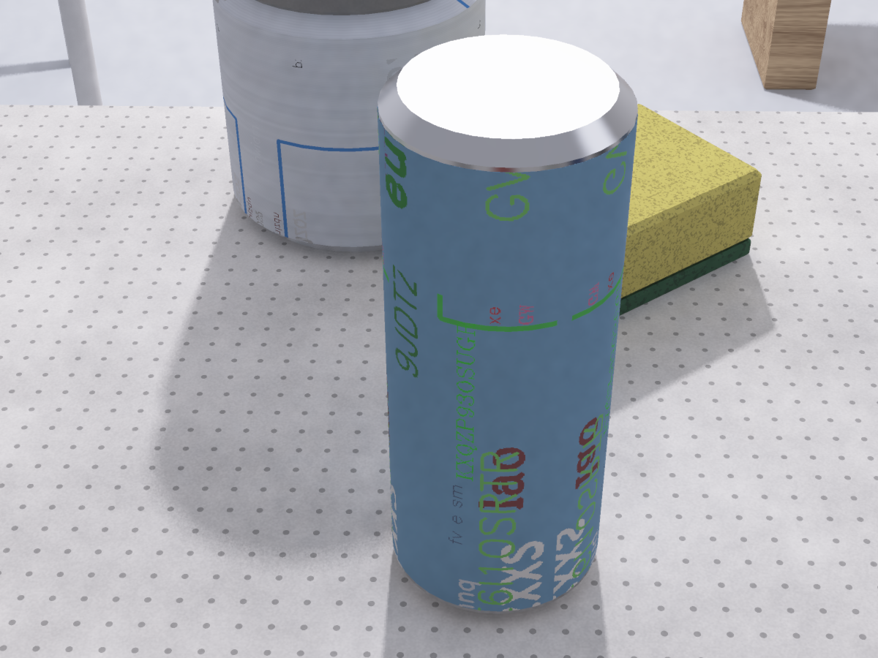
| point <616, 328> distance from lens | 12.2 in |
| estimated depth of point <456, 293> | 11.1 in |
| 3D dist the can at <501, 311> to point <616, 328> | 1.5 in |
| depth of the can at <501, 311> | 11.1 in |
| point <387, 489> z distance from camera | 14.9 in |
